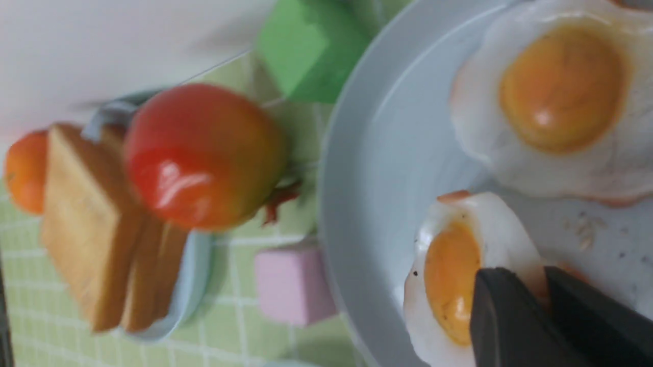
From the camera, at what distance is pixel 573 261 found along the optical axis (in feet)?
0.560

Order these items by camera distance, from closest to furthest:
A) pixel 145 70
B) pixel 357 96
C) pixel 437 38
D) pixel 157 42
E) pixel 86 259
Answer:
pixel 437 38 → pixel 357 96 → pixel 157 42 → pixel 145 70 → pixel 86 259

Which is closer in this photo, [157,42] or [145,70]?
[157,42]

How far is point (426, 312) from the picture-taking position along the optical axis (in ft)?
0.579

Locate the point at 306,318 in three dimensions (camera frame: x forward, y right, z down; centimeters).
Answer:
(22.4, -1.5, 6.1)

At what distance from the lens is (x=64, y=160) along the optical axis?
34.9 centimetres

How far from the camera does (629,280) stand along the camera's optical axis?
0.161 metres

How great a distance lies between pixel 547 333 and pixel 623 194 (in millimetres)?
96

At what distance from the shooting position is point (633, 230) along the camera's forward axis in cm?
15.8

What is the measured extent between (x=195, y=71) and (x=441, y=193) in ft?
0.605

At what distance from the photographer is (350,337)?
0.251 meters

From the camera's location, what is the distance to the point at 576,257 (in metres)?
0.170

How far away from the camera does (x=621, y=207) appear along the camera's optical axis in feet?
0.524

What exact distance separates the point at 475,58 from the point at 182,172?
0.447ft

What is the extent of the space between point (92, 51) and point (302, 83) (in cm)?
11.9

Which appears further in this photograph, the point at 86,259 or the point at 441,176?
the point at 86,259

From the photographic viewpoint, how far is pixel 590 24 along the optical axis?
0.500 ft

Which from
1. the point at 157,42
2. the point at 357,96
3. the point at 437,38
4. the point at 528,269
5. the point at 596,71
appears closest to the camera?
the point at 528,269

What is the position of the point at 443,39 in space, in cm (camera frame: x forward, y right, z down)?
(18.8, 4.3, -6.2)

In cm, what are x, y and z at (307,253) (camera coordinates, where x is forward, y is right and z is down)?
(22.6, -1.4, 3.0)

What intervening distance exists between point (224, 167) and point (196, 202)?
2.2 cm

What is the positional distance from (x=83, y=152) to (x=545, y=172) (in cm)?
32.0

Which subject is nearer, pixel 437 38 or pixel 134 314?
pixel 437 38
